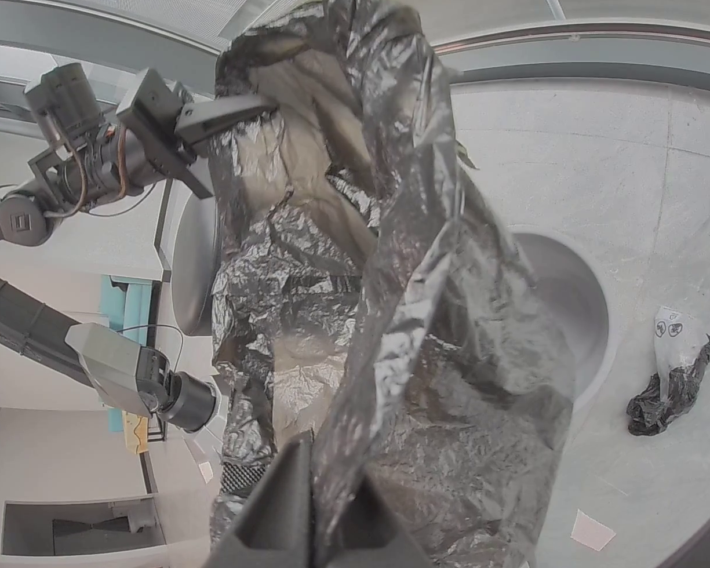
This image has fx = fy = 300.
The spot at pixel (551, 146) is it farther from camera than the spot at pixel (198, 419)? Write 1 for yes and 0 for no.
1

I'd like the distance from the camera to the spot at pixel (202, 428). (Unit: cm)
41.2 centimeters

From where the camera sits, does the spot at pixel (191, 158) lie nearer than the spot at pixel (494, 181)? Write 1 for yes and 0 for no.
1

